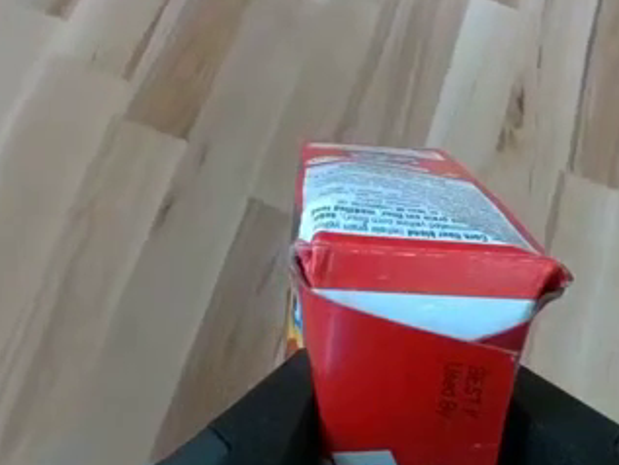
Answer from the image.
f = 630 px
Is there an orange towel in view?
nope
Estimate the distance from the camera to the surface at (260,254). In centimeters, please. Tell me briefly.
The surface at (260,254) sits 35.8 centimeters from the camera.
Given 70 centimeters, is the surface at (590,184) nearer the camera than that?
yep
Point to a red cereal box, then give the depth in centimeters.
(405,372), 8.0 centimeters
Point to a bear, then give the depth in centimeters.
The camera can't see the bear from here.
